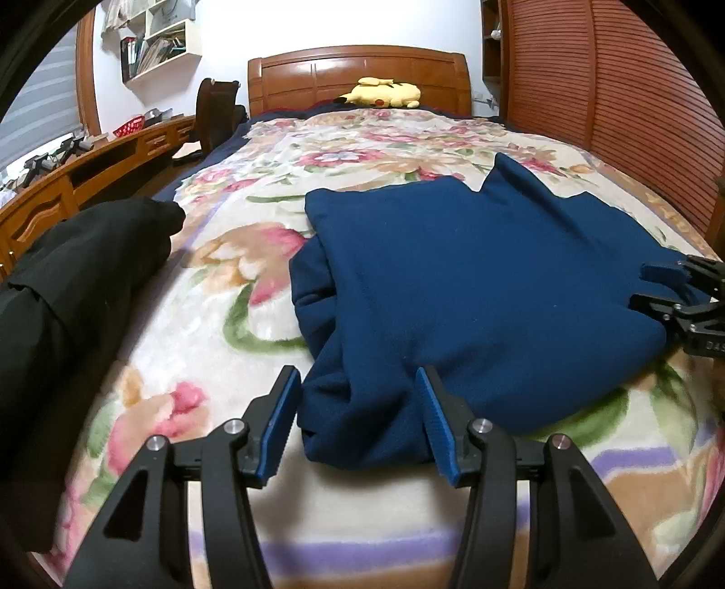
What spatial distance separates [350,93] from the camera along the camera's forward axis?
4.454 ft

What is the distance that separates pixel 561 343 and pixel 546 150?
916mm

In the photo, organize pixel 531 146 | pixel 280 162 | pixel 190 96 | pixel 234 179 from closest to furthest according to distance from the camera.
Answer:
pixel 234 179
pixel 280 162
pixel 531 146
pixel 190 96

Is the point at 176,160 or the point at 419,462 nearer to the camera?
the point at 419,462

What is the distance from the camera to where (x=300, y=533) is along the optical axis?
0.084 m

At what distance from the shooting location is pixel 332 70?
1280 millimetres

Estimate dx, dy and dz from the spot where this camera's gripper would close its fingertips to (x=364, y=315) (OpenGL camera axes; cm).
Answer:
(0.2, 2.8, 0.0)

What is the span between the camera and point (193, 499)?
89 mm

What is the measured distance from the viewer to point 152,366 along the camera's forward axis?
158mm

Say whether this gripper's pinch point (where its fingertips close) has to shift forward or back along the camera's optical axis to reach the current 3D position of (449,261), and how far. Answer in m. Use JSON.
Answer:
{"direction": "forward", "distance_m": 0.043}

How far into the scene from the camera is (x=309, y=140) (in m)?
0.796

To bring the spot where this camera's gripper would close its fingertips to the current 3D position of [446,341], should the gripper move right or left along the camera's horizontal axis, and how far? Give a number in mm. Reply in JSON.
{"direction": "right", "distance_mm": 40}

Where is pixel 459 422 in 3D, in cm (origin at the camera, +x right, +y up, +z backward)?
(3.1, -3.8, -7.7)

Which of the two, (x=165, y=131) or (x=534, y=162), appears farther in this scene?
(x=165, y=131)

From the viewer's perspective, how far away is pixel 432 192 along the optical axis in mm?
288

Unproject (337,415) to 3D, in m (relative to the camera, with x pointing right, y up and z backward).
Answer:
(-0.009, -0.044, -0.100)

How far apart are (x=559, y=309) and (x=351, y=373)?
0.126m

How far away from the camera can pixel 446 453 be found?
0.225ft

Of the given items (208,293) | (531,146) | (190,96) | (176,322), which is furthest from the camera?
(190,96)

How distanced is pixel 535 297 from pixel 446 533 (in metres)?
0.136

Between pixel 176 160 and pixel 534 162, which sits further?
pixel 176 160

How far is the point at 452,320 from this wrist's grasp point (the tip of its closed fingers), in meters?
0.052

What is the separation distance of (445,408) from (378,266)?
101 mm

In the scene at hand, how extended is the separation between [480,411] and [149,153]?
1.630 meters

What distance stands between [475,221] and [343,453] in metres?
0.213

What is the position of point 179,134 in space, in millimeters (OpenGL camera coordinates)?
(-1103, 1014, -1207)

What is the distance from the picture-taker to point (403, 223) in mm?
220
